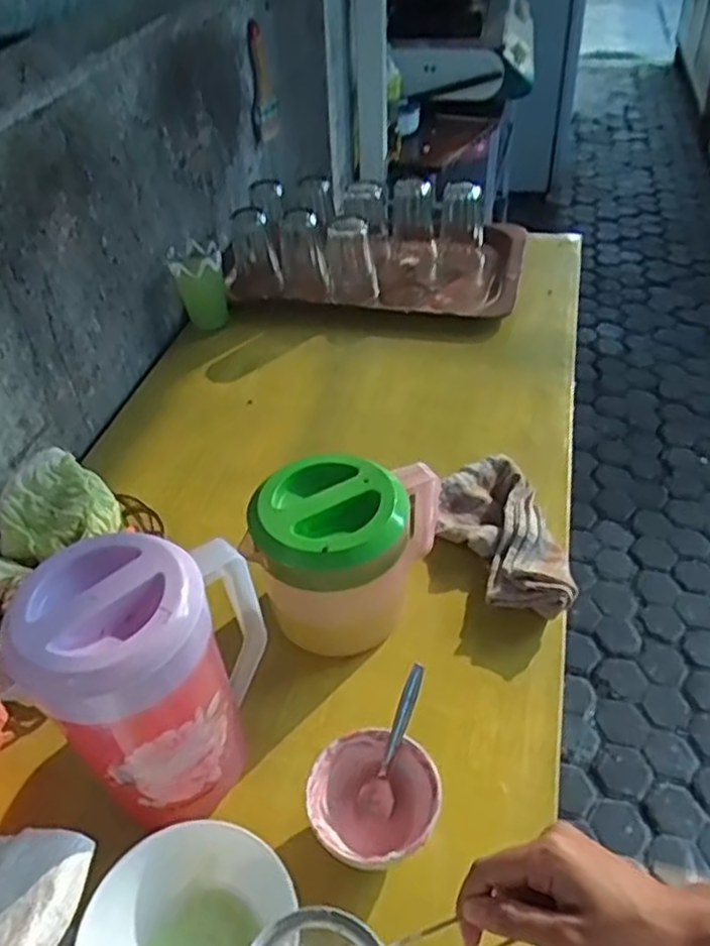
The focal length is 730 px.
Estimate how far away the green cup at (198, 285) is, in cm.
110.3
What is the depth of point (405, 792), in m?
0.527
